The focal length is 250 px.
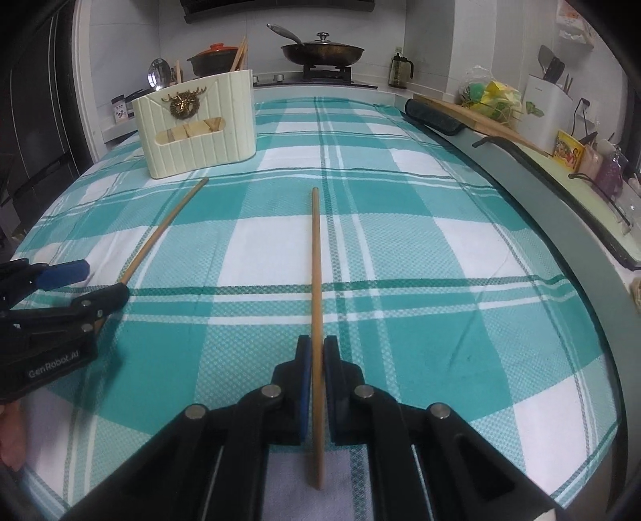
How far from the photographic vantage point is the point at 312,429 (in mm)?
97

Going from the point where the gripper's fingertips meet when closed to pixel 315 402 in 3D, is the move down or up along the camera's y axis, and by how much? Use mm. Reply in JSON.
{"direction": "down", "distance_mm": 22}

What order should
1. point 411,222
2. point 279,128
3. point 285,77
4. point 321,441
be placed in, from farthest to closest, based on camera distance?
point 285,77
point 279,128
point 411,222
point 321,441

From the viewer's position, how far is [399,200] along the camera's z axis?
224 millimetres

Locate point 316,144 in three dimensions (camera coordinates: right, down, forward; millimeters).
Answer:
(0, -194, 325)

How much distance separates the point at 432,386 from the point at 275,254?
13.1cm

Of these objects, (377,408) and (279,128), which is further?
(279,128)

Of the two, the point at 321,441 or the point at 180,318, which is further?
the point at 180,318

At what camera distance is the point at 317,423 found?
0.318 feet

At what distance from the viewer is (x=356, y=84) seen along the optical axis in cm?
62.8

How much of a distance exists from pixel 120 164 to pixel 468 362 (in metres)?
0.601

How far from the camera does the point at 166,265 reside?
0.536 feet

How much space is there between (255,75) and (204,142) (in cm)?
106.3

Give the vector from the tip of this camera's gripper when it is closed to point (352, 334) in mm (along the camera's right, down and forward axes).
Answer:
(19, -5, 3)

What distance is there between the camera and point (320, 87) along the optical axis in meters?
0.559

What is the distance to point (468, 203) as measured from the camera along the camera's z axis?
233mm

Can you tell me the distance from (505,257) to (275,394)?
0.219 m

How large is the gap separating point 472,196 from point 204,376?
32.3 cm

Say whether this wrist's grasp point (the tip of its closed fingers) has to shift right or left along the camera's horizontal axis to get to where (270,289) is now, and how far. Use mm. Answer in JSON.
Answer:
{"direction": "left", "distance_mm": 29}

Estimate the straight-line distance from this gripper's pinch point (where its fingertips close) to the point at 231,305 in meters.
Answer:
0.058

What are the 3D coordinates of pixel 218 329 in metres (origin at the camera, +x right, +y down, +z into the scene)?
(-0.056, 0.030, 0.131)

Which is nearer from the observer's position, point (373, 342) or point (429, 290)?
point (373, 342)

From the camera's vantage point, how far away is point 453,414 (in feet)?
0.195

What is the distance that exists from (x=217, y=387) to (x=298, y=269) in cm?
9.0

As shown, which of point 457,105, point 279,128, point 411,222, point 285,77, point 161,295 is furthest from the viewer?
point 285,77

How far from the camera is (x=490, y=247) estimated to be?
7.25 inches

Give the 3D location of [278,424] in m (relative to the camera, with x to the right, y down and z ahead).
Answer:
(-0.012, 0.045, 0.066)
